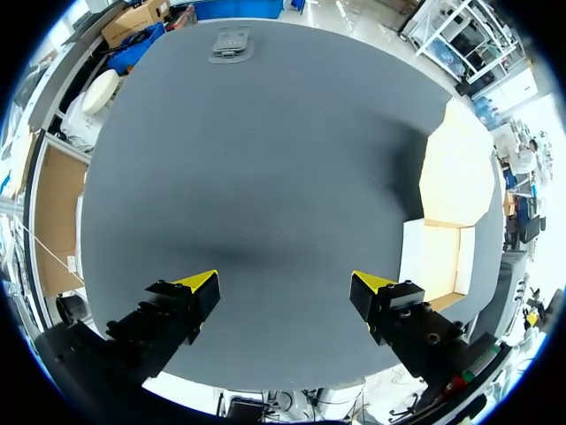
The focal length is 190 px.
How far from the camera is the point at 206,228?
0.657 ft

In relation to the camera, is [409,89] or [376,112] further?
[409,89]

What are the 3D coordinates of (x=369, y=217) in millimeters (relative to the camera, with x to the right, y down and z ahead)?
(111, 13, 228)

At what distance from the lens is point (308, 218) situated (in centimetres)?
21.7

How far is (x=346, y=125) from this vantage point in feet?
0.789

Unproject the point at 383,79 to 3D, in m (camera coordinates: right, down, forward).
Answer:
(0.198, -0.257, 0.270)

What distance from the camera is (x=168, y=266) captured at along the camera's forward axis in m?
0.188

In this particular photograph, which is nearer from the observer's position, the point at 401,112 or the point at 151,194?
the point at 151,194

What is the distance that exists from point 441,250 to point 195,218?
0.395m

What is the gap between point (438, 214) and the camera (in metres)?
0.197

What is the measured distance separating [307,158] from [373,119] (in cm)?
14.0

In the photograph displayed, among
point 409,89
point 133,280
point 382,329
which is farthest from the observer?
point 409,89

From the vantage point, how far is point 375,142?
0.801ft

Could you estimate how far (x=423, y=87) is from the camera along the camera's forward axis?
0.293 meters

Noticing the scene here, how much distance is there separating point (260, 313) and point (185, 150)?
223 mm

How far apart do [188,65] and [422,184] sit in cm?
39.7

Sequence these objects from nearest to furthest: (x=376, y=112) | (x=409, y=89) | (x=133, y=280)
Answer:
(x=133, y=280) < (x=376, y=112) < (x=409, y=89)

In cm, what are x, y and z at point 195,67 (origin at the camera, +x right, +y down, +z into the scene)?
(-15.1, -23.6, 22.2)

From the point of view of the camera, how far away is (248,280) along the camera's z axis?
0.656 ft

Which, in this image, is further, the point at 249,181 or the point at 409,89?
the point at 409,89

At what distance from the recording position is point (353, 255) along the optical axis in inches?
8.64

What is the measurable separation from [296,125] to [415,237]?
0.728 ft

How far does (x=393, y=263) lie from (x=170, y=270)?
0.297 metres
